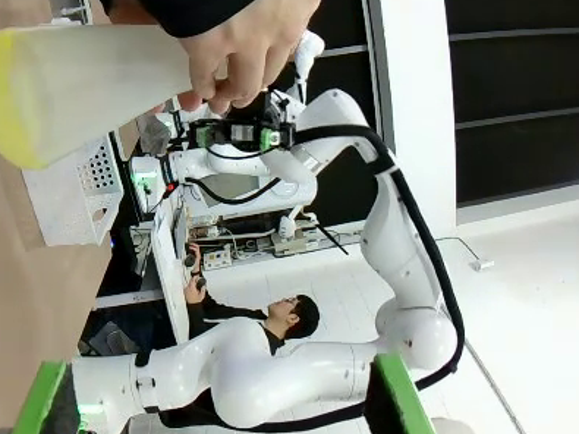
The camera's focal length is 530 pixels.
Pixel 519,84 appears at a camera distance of 15.7 feet.
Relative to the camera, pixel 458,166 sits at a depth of 16.5 feet.
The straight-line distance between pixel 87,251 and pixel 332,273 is 13.1 feet.
